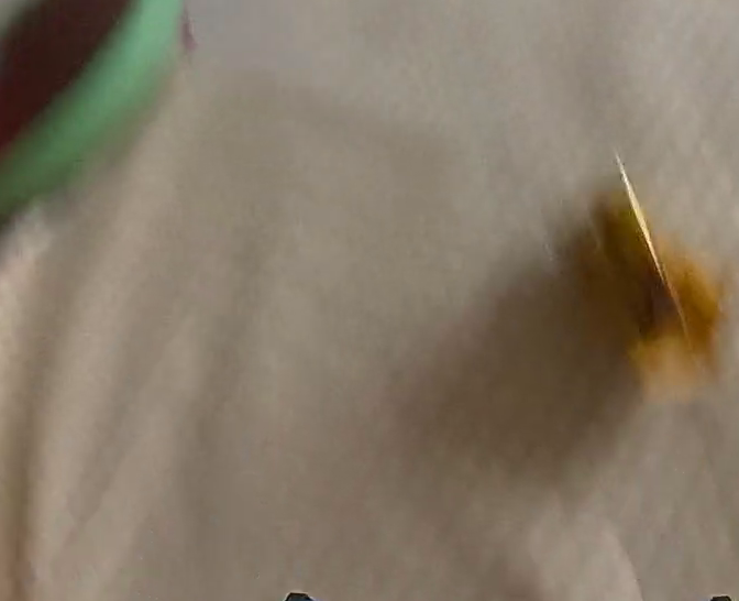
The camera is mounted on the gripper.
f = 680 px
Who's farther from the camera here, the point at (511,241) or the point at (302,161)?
point at (302,161)
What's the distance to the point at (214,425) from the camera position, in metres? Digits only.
0.242
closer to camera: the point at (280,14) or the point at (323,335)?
point at (323,335)
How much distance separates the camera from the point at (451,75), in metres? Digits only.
0.284
